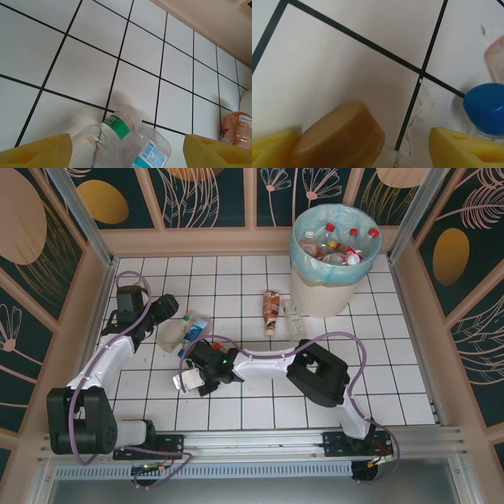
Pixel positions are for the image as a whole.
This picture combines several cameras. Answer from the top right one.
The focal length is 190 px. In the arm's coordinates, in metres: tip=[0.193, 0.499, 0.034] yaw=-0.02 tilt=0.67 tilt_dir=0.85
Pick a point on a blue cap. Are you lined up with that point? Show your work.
Blue cap: at (489, 108)
Going straight down, the gripper lands at: (362, 138)
Error right in the image ~ 0.078 m
Error up in the image ~ 0.011 m
Image right, in the arm's axes = (cos(yaw), sin(yaw)) = (cos(-0.02), sin(-0.02)) = (1.000, -0.020)
Image up, in the arm's axes = (-sin(yaw), cos(yaw)) = (0.020, 1.000)
Move = error right * image right + error up * image up = 0.078 * (1.000, -0.020) + 0.011 * (0.020, 1.000) = (0.078, 0.009) m
New position = tip + move = (0.193, 0.499) + (0.078, 0.009) = (0.271, 0.508) m
Distance to move = sqrt(0.078**2 + 0.009**2) = 0.079 m
Lined up (within 0.02 m)? 0.079 >= 0.02, so no
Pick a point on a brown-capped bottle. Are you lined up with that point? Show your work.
Brown-capped bottle: at (337, 140)
Going straight down, the gripper lands at: (362, 138)
Error right in the image ~ -0.019 m
Error up in the image ~ 0.008 m
Image right, in the arm's axes = (cos(yaw), sin(yaw)) = (cos(-0.02), sin(-0.02)) = (1.000, -0.020)
Image up, in the arm's axes = (-sin(yaw), cos(yaw)) = (0.020, 1.000)
Move = error right * image right + error up * image up = -0.019 * (1.000, -0.020) + 0.008 * (0.020, 1.000) = (-0.019, 0.008) m
New position = tip + move = (0.193, 0.499) + (-0.019, 0.008) = (0.174, 0.507) m
Distance to move = sqrt((-0.019)**2 + 0.008**2) = 0.021 m
Lined up (within 0.02 m)? 0.021 >= 0.02, so no
